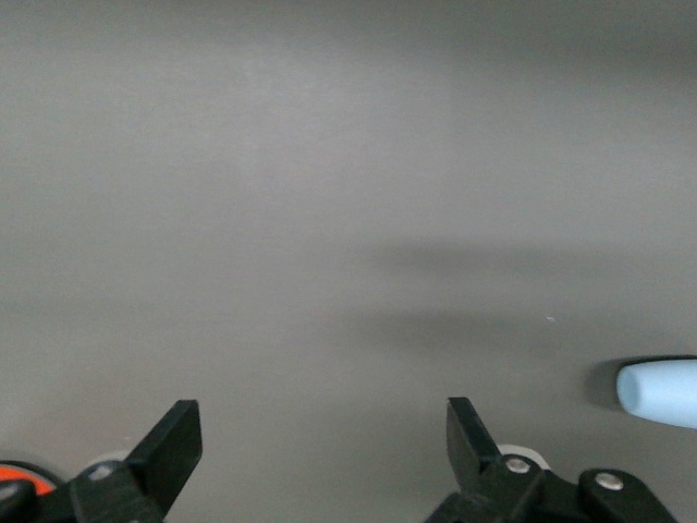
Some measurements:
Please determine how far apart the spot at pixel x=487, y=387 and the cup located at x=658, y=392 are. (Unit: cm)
approx. 17.5 cm
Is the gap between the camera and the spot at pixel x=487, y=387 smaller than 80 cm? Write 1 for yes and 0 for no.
1
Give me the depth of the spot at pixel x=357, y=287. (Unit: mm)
approx. 484 mm
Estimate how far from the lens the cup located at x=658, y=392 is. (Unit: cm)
approx. 44.5 cm
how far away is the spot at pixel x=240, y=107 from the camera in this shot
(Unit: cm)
approx. 44.4 cm
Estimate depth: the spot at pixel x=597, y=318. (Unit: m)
approx. 0.481 m
